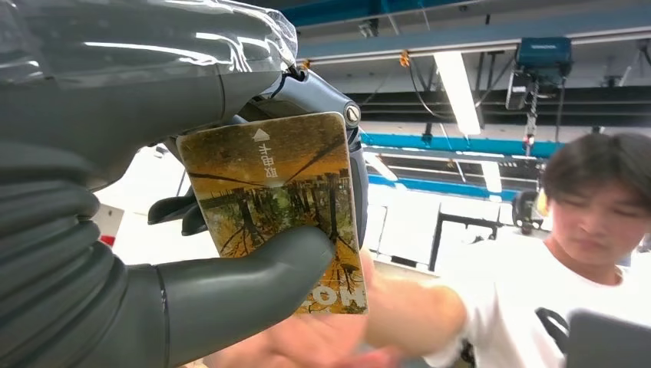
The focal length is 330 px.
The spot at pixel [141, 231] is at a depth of 459 mm.
